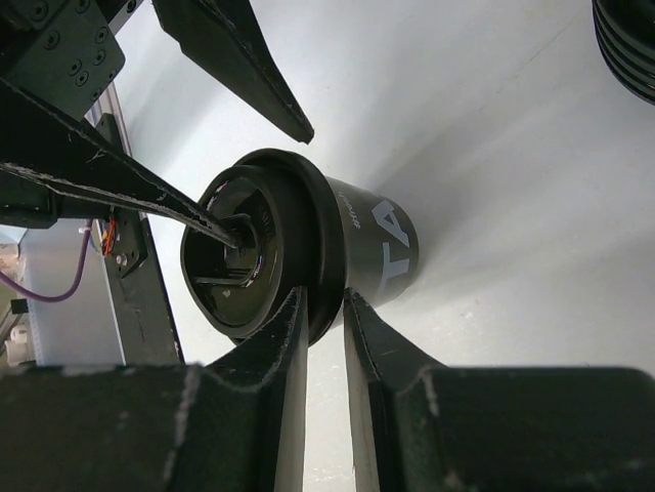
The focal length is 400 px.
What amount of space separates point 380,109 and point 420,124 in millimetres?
29

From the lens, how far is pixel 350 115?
0.249 metres

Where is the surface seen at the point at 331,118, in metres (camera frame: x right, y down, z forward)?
(-0.001, -0.084, 0.259)

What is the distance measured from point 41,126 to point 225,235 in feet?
0.235

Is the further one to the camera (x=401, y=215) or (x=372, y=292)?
(x=401, y=215)

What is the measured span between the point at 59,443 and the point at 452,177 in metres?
0.203

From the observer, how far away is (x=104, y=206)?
0.458m

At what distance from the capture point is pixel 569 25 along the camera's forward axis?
0.171m

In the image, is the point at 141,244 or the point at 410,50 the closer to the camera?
the point at 410,50

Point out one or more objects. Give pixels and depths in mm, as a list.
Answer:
- lid (246, 256): 167 mm

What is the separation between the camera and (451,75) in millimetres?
206

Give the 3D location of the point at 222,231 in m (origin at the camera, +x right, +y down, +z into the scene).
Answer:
(-0.044, -0.007, 0.160)

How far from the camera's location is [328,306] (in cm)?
15.2

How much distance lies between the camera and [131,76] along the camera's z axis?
1.443 feet

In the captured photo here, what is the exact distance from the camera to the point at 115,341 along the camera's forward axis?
19.31 inches

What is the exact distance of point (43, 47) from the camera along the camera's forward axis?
0.129 metres

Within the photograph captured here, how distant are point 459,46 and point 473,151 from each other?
0.179 feet
